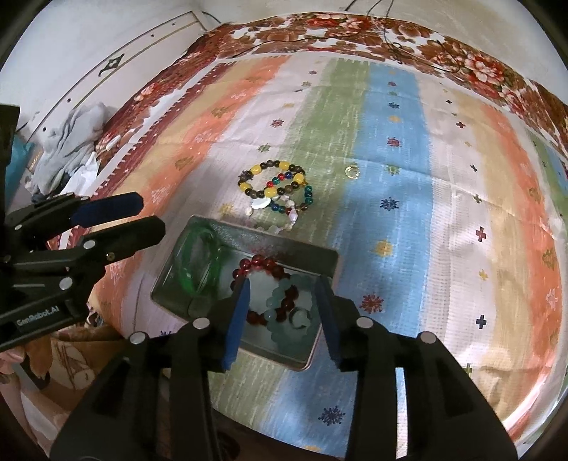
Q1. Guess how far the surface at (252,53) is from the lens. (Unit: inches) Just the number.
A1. 21.7

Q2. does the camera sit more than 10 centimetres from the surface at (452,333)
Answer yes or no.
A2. yes

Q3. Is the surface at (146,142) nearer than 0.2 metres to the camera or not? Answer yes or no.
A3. no

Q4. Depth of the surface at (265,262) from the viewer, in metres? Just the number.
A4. 0.221

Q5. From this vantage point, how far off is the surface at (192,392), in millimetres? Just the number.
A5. 44

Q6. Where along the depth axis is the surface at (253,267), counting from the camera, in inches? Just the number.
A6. 9.0

